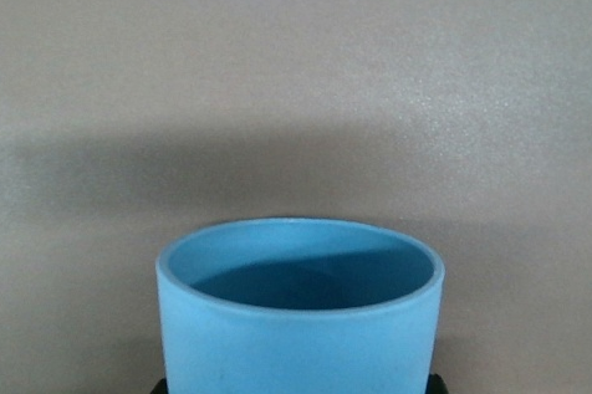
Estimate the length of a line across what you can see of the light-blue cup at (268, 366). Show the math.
True span ≈ 6.6 cm
Opposite edges: (166, 366), (429, 366)
Span in the image = 429 - 166 = 263 px
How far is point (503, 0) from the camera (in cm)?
15.1
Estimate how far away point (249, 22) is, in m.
0.153
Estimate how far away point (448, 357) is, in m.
0.171
